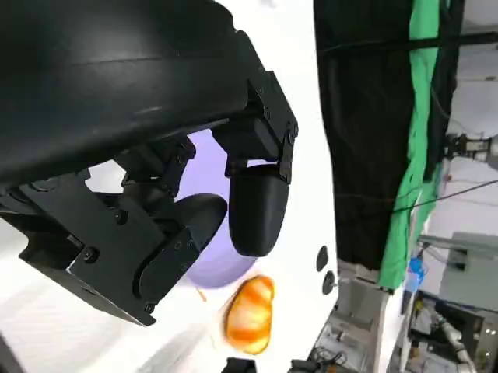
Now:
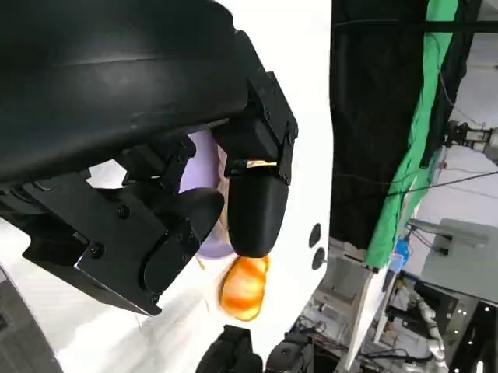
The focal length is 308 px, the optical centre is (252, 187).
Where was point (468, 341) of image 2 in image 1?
out of view
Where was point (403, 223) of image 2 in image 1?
[414, 239]
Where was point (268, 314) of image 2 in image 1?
[277, 345]
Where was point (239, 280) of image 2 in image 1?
[244, 310]
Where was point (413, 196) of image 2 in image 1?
[420, 210]
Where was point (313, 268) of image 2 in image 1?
[324, 293]
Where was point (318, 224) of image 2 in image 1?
[324, 247]
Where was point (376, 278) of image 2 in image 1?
[392, 300]
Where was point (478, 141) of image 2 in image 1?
[479, 151]
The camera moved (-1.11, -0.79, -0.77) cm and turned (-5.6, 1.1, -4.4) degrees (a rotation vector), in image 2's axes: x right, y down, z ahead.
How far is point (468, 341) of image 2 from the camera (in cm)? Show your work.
Match in image 1: out of view, so can't triangulate
Depth by eye ≈ 170.0 cm
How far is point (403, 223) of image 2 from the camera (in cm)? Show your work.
Match in image 1: (414, 239)
Lens distortion: small
Corrected for the turn = (414, 239) rotated by (5.6, -1.1, 4.4) degrees = (401, 220)
Disparity in y = 220 - 223 = -3 px, too small to triangulate
Depth by eye ≈ 114.9 cm
